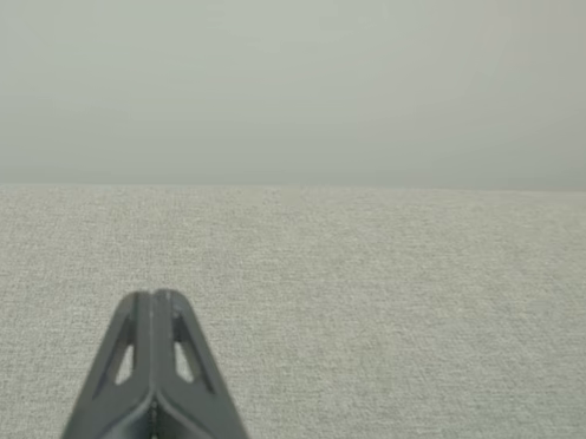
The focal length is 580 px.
Work out how far the point at (137,250) is from the camera's viewpoint. Answer in mm. -> ~364 mm
distance the point at (187,19) and the point at (352,59)
Answer in mm. -> ~193 mm
What's the distance to the point at (352,59) from the camera position (mm)? -> ~710 mm
I'd like the distance from the camera to the point at (494,86). Answer in mm. -> ~760 mm
If I'm looking through this camera, how far away is the point at (75,51) (mm)? -> ~636 mm
The point at (187,19) closer than the point at (158,230)? Reply YES or NO. -> NO
